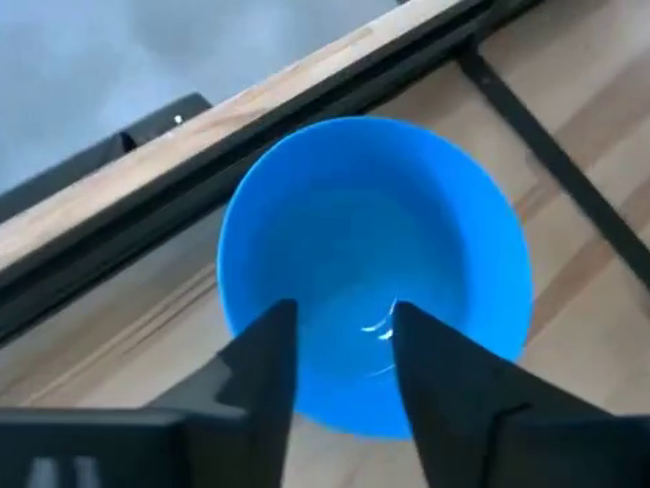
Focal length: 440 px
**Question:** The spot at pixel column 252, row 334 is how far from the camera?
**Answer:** Looks like 8.2 cm.

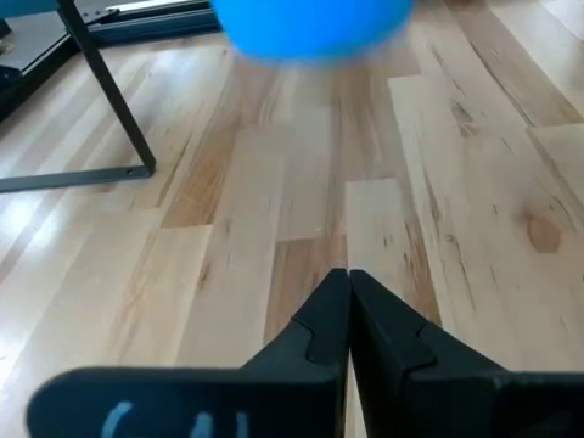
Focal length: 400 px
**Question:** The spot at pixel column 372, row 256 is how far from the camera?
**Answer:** Looks like 22.3 cm.

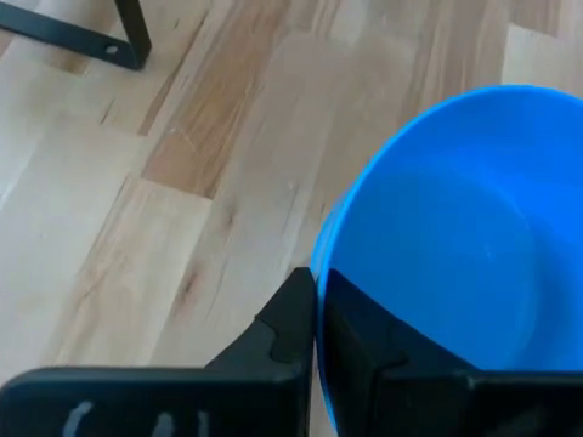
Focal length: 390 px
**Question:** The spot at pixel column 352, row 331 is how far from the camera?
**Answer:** Looks like 7.1 cm.

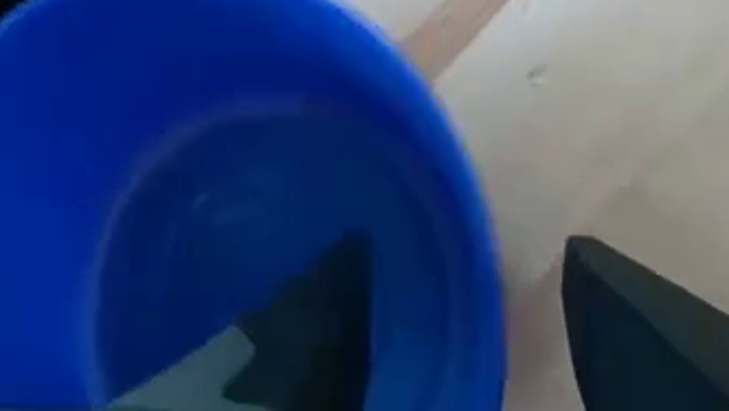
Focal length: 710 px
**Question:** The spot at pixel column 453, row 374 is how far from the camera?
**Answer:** Looks like 14.2 cm.

